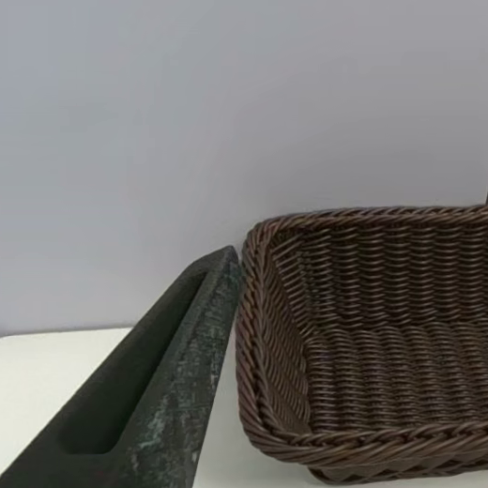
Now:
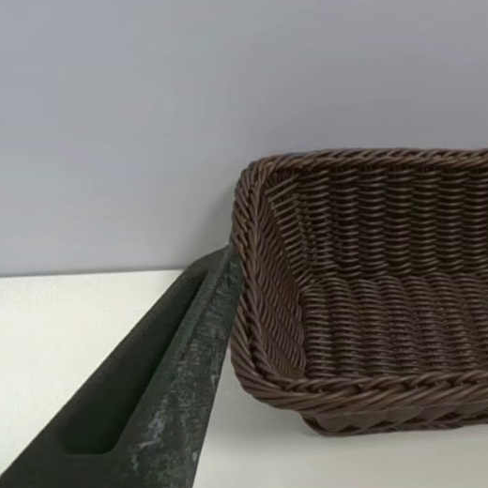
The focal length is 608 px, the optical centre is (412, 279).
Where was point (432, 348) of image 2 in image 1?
[431, 397]
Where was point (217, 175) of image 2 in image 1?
[224, 235]
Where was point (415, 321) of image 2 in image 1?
[414, 370]
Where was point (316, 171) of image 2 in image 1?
[318, 230]
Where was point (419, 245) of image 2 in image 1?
[418, 296]
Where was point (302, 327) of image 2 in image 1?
[306, 378]
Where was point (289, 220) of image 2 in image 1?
[293, 276]
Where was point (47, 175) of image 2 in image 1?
[65, 239]
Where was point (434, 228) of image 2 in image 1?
[432, 280]
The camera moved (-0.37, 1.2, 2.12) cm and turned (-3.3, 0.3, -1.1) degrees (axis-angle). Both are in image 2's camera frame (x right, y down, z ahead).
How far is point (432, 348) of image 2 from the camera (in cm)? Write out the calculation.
Match in image 1: (431, 397)
Lens distortion: small
Without the rotation = (431, 397) rotated by (3.3, -0.3, 1.1) degrees = (426, 361)
Disparity in y = 361 - 348 = 13 px
Pixels from centre = 361 - 279 = 82 px
Depth = (focal length × move down - pixels from centre × move ahead) / disparity = (608 × 1.2 - 82 × 2.12) / 13 = (729.6 - 173.84) / 13 = 555.76 / 13 = 42.8 cm
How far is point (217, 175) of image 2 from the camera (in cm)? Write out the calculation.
Match in image 1: (224, 235)
Lens distortion: small
Without the rotation = (224, 235) rotated by (3.3, -0.3, 1.1) degrees = (221, 196)
Disparity in y = 196 - 175 = 21 px
Pixels from centre = 196 - 279 = -83 px
Depth = (focal length × move down - pixels from centre × move ahead) / disparity = (608 × 1.2 - (-83) × 2.12) / 21 = (729.6 - (-175.96)) / 21 = 905.56 / 21 = 43.1 cm
